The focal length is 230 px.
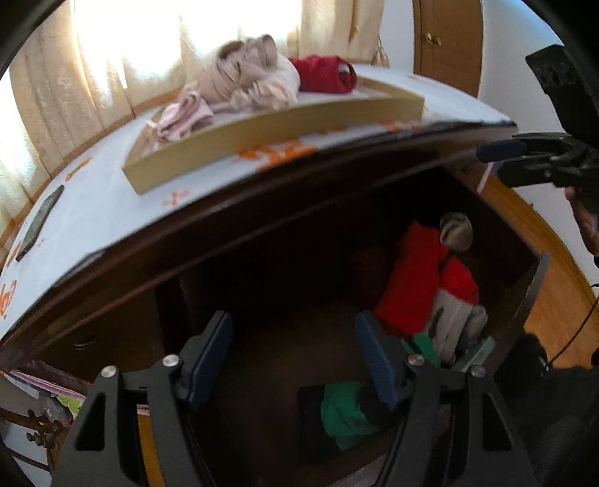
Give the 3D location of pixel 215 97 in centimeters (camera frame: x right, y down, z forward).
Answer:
(-9.4, -19.4, 21.9)

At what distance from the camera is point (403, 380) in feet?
0.232

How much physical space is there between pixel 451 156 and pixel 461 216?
9.0 cm

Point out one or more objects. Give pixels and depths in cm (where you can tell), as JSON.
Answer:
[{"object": "shallow tan tray", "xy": [261, 130], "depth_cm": 15.9}, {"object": "dark wooden drawer", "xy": [524, 292]}, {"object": "striped roll", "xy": [455, 232], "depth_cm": 23.4}, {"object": "phone", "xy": [37, 224]}]

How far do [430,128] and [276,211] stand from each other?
0.195m

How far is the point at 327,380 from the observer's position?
7.79 inches

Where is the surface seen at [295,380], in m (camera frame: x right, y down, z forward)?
(0.003, 0.121, 0.201)

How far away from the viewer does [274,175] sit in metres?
0.147

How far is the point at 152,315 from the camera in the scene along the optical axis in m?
0.169

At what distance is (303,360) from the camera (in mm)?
213

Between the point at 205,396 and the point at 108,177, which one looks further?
the point at 108,177

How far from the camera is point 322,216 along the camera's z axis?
0.332 meters

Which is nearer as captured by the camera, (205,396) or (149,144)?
(205,396)

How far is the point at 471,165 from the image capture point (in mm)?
368

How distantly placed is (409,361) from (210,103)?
1.044 ft

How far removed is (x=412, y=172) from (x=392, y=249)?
105mm

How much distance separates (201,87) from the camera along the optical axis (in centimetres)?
21.1

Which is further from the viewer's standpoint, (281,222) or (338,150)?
(281,222)
